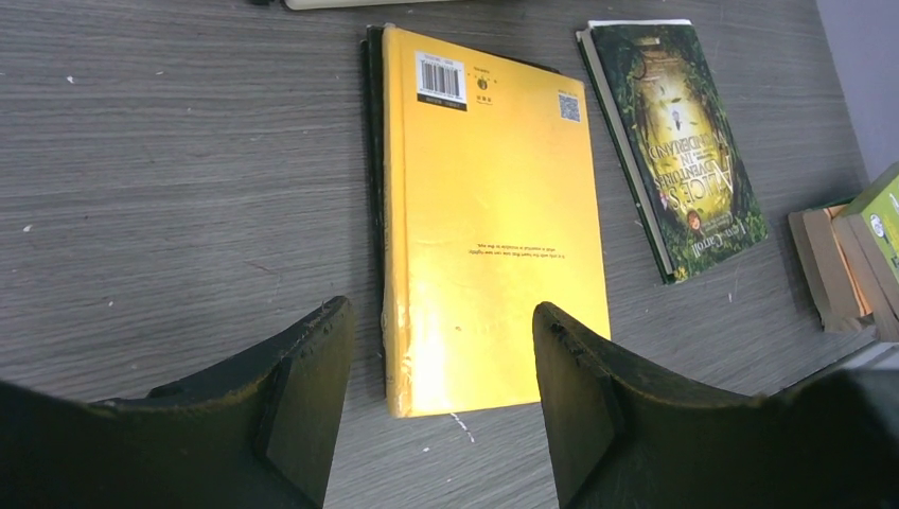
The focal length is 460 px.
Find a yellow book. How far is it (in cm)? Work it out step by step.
Pixel: (494, 249)
Opposite edges: (479, 52), (501, 406)
Size in the image = sqrt((501 - 479)^2 + (406 - 52)^2) = 355 px
True size ≈ 21.2 cm
Depth = focal length * true size / size in the image = 460 * 21.2 / 355 = 27.5 cm
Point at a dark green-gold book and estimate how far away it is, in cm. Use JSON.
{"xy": [663, 108], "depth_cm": 38.9}
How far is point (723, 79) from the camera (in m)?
0.47
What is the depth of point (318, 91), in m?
0.27
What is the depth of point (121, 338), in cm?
20.4
